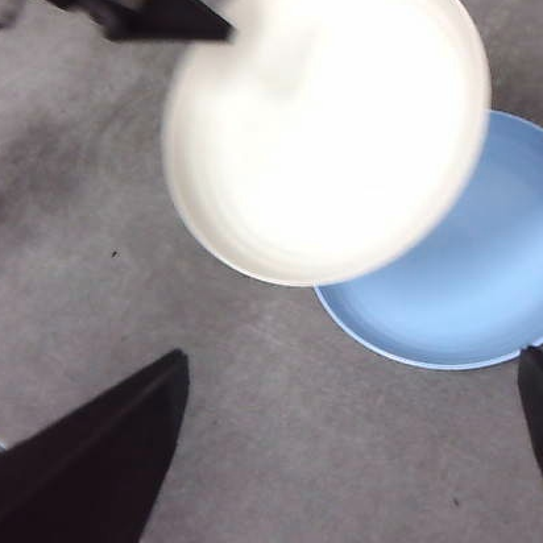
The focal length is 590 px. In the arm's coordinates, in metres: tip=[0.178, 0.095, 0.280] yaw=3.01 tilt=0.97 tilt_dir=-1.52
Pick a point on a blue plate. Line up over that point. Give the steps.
Blue plate: pixel (501, 268)
Going straight down, the gripper lands at: (463, 523)
Error right in the image ≈ 0.040 m
Error up in the image ≈ 0.153 m
Image right, in the arm's axes = (cos(yaw), sin(yaw)) = (cos(3.01), sin(3.01)) = (-0.991, 0.131)
Image up, in the arm's axes = (-sin(yaw), cos(yaw)) = (-0.131, -0.991)
Move = error right * image right + error up * image up = 0.040 * (-0.991, 0.131) + 0.153 * (-0.131, -0.991) = (-0.060, -0.146) m
Target = tip + move = (0.178, 0.095) + (-0.060, -0.146) = (0.118, -0.051) m
Length of the move = sqrt((-0.060)^2 + (-0.146)^2) = 0.158 m
Lined up to begin with (within 0.02 m)? 0.158 >= 0.02, so no
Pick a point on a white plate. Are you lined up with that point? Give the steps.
White plate: pixel (331, 114)
Going straight down, the gripper lands at: (463, 523)
Error right in the image ≈ -0.050 m
Error up in the image ≈ 0.208 m
Image right, in the arm's axes = (cos(yaw), sin(yaw)) = (cos(3.01), sin(3.01)) = (-0.991, 0.131)
Image up, in the arm's axes = (-sin(yaw), cos(yaw)) = (-0.131, -0.991)
Move = error right * image right + error up * image up = -0.050 * (-0.991, 0.131) + 0.208 * (-0.131, -0.991) = (0.022, -0.213) m
Target = tip + move = (0.178, 0.095) + (0.022, -0.213) = (0.200, -0.118) m
Length of the move = sqrt(0.022^2 + (-0.213)^2) = 0.214 m
Lined up (within 0.02 m)? 0.214 >= 0.02, so no
